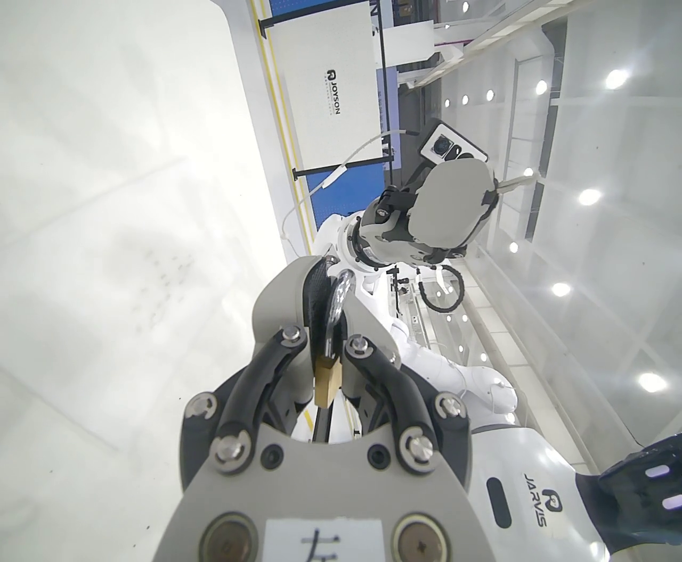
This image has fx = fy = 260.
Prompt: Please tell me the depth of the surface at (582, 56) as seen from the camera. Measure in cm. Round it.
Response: 383 centimeters

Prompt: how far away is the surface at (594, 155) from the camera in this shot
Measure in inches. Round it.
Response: 162 inches

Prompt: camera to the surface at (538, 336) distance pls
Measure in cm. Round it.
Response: 578 centimeters

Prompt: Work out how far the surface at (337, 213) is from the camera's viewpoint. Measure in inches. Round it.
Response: 134 inches

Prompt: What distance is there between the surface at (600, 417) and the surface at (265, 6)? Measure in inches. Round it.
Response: 318 inches

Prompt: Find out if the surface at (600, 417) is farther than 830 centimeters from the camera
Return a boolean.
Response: False

